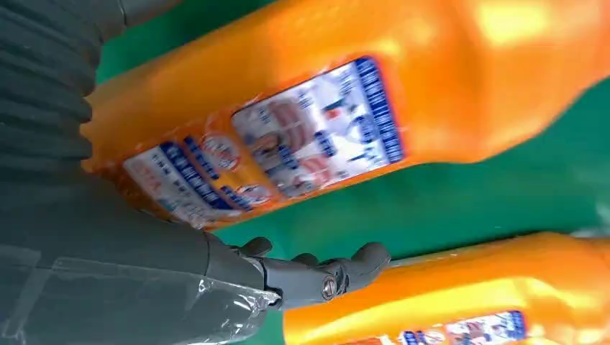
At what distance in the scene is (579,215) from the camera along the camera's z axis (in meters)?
0.19

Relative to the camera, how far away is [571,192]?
6.89 inches

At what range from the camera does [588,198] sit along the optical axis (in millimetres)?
176

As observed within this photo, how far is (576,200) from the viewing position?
7.03 inches

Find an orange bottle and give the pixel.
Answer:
(346, 108)

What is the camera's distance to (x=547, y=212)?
0.18 meters

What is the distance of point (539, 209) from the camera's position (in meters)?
0.18

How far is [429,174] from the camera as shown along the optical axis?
0.570ft
